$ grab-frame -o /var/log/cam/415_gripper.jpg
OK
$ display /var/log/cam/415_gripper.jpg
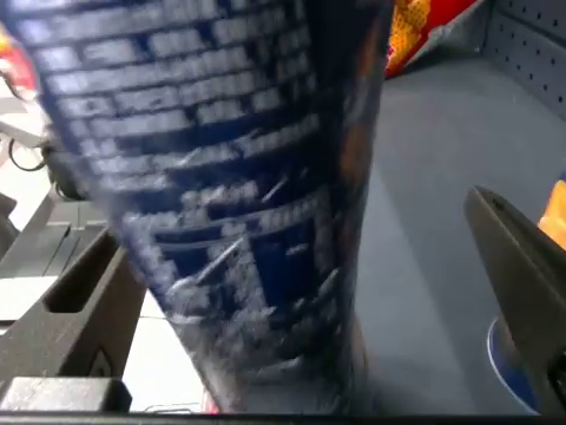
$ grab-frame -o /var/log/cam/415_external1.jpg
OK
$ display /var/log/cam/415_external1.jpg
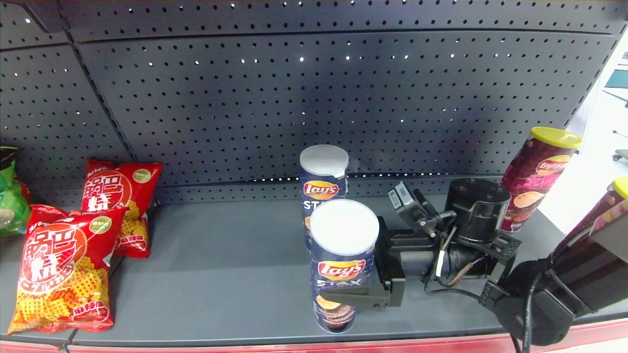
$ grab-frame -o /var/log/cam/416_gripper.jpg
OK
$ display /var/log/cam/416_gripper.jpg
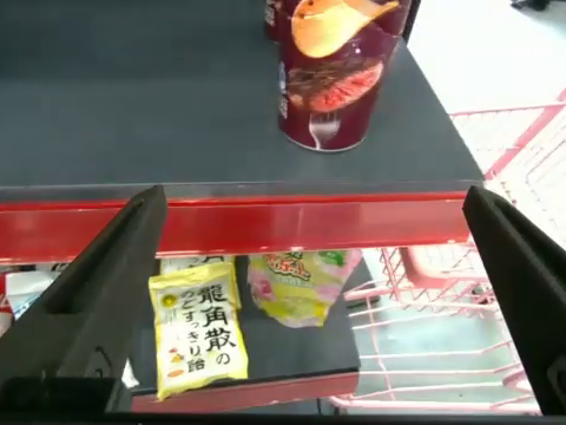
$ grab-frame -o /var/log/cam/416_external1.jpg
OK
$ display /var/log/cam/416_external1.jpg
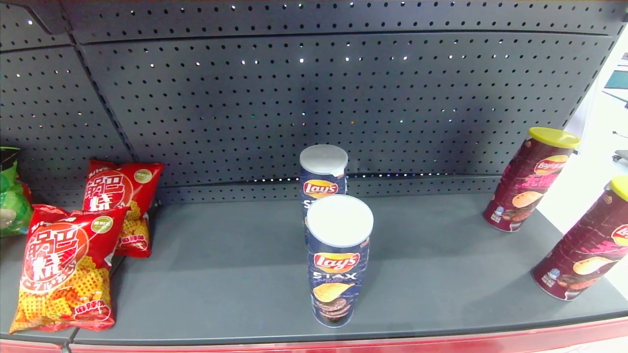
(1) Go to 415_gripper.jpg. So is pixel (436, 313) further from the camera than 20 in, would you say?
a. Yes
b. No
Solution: b.
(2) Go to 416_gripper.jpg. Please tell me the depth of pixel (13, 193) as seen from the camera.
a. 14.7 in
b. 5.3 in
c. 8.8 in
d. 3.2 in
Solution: c.
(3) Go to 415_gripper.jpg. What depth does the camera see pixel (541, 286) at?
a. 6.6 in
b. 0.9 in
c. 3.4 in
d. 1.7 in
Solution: c.
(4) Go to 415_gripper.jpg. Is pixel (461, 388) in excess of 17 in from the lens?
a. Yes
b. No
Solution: b.
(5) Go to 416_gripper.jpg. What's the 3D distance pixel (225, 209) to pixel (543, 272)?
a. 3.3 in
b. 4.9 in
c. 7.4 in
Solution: c.
